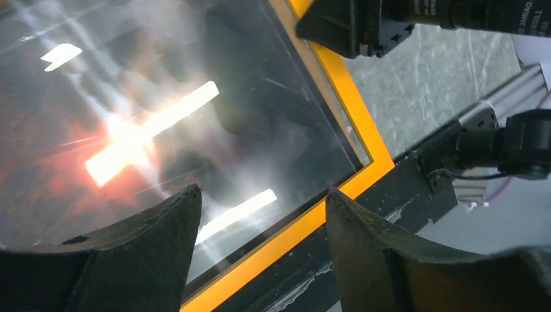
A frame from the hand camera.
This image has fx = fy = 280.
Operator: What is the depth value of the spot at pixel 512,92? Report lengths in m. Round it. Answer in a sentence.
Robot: The spot at pixel 512,92 is at a depth of 0.53 meters.
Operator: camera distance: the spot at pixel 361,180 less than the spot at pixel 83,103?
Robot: Nope
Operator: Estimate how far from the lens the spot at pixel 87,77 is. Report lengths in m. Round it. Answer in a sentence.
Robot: The spot at pixel 87,77 is at a depth of 0.25 meters.
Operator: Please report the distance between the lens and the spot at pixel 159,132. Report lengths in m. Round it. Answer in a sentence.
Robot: The distance between the lens and the spot at pixel 159,132 is 0.28 meters.
